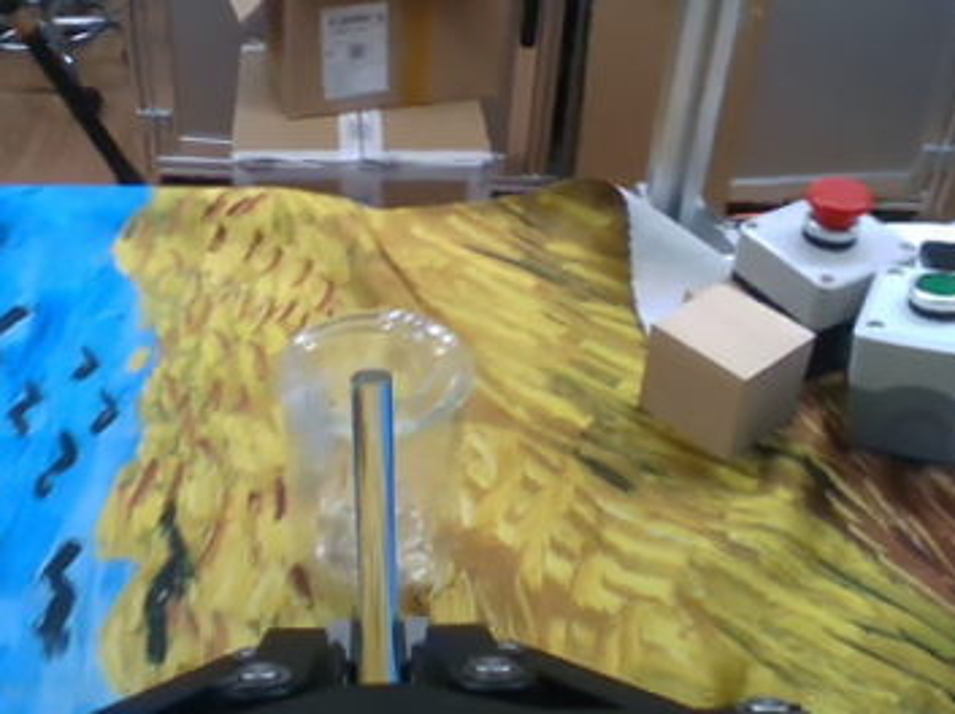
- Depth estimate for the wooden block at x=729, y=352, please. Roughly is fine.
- 0.61 m
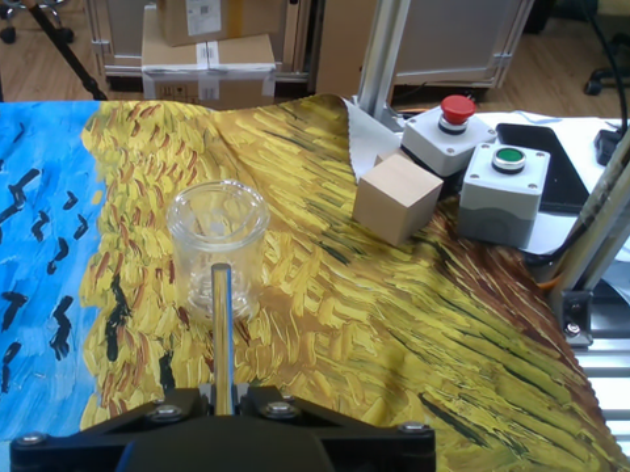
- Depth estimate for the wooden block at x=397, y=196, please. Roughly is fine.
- 0.58 m
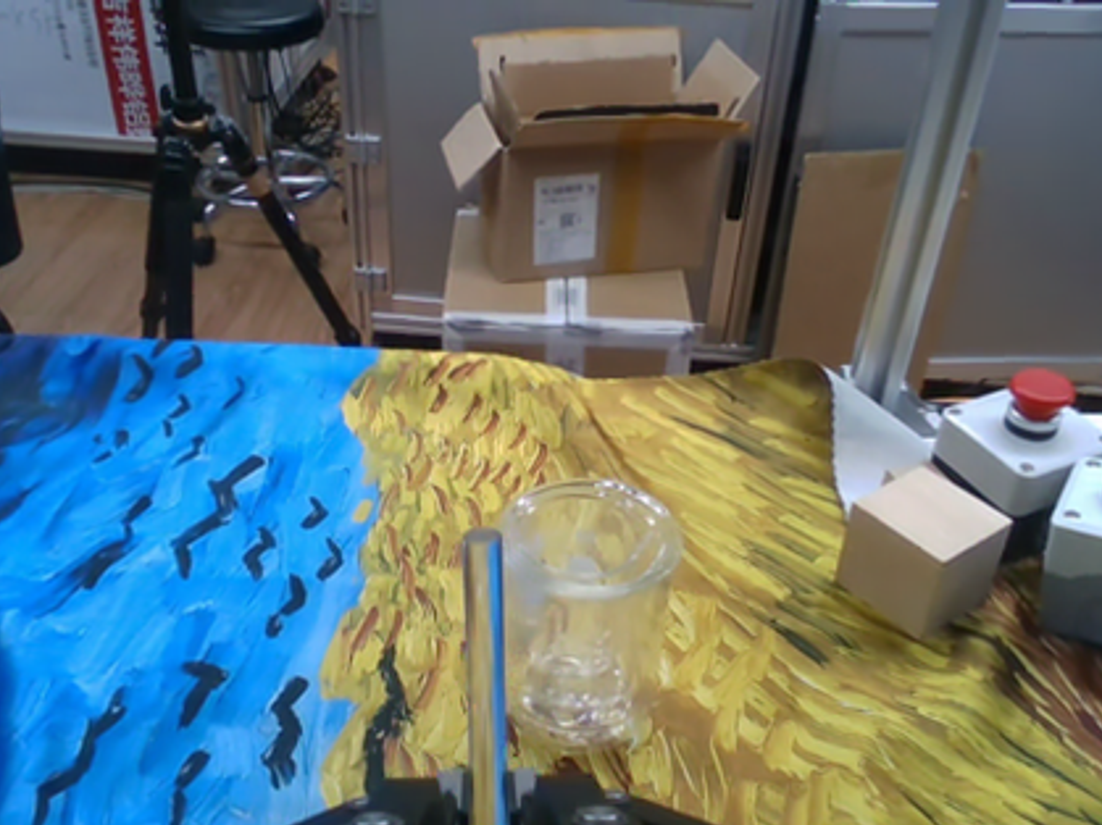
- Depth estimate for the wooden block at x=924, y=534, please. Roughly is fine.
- 0.62 m
